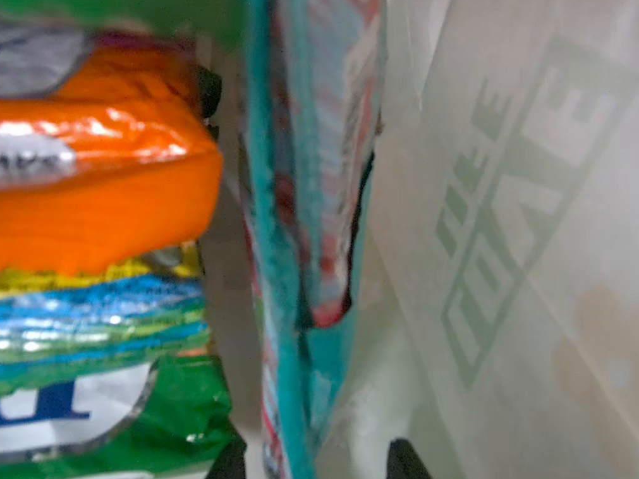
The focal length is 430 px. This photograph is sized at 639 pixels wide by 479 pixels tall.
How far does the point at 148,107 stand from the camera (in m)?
0.064

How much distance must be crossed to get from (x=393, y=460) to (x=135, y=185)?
0.230 ft

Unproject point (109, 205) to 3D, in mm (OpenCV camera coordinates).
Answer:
(-33, -5, 66)

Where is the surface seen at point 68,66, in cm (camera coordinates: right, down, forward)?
(-3.8, -2.5, 6.4)

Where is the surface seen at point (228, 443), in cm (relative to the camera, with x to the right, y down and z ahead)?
(-2.0, 4.2, 9.7)

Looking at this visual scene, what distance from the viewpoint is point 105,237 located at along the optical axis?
0.068 metres

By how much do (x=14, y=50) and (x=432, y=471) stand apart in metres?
0.131

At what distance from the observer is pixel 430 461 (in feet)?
0.407

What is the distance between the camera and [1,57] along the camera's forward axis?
62 millimetres

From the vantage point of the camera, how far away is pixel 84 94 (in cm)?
6.2

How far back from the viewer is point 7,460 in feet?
0.269

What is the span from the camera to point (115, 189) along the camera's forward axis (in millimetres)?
65

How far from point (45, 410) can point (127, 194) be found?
0.162 feet

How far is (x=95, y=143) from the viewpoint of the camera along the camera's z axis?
6.2 centimetres

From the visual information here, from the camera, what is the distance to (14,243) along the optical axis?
6.5cm
